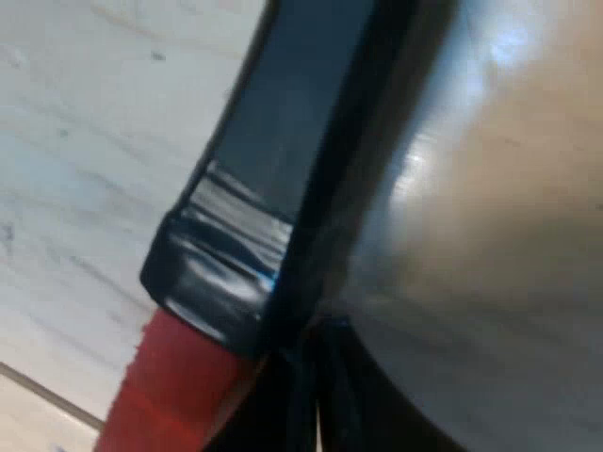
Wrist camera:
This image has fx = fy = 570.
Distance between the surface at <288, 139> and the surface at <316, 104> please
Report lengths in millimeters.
7 millimeters

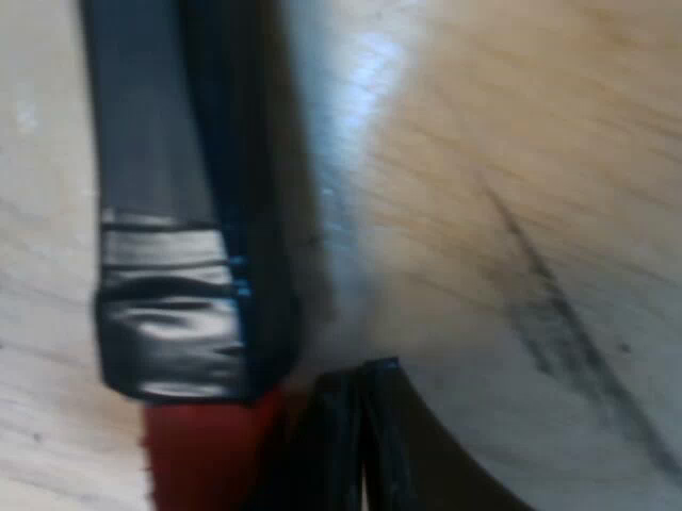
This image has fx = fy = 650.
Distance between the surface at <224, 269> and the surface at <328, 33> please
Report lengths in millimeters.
40 millimeters

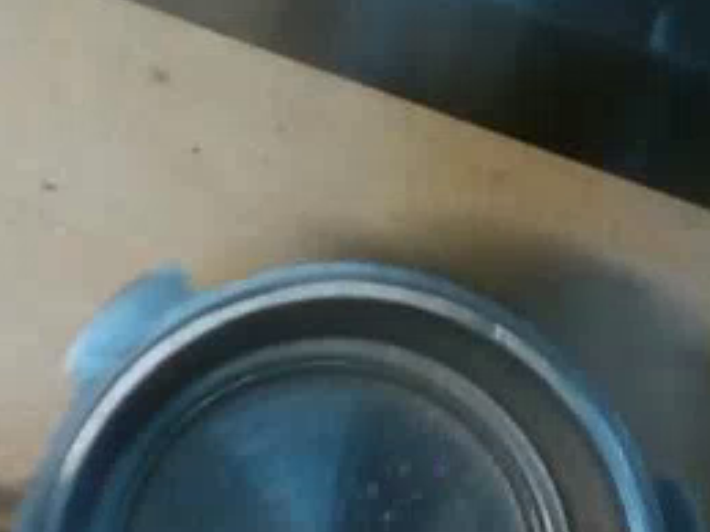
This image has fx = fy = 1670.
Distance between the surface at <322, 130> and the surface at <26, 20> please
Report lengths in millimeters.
37 millimeters

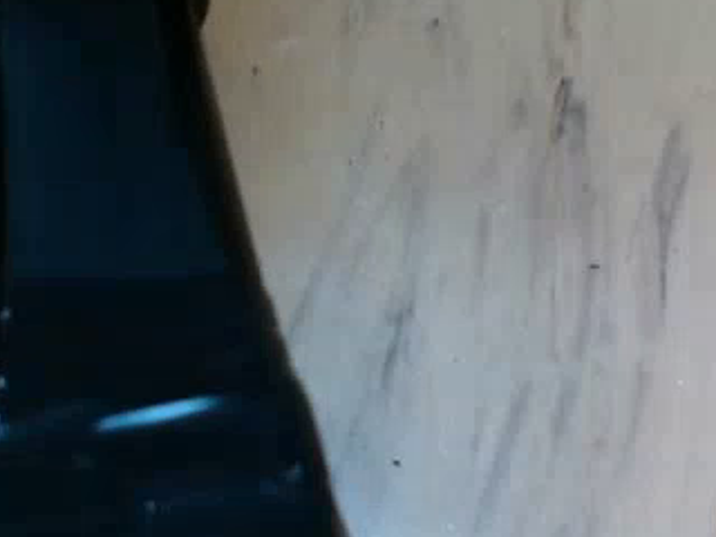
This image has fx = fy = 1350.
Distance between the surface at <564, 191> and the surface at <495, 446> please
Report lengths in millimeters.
53 millimeters

